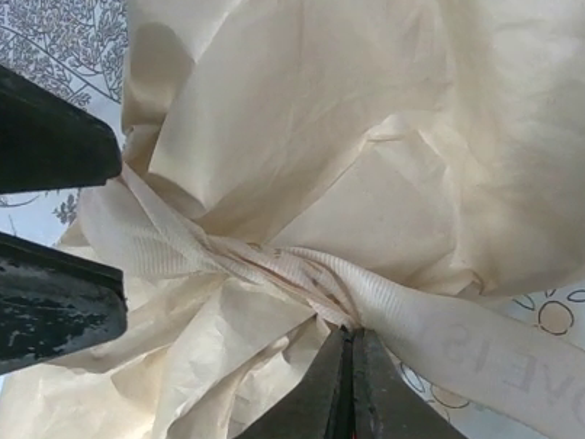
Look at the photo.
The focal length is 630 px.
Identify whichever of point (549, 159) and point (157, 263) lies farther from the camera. point (157, 263)
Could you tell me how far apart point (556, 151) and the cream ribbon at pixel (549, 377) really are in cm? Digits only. 5.8
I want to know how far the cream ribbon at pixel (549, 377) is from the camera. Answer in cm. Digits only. 14.2
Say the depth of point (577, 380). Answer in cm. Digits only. 14.2
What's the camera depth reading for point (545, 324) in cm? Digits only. 16.5
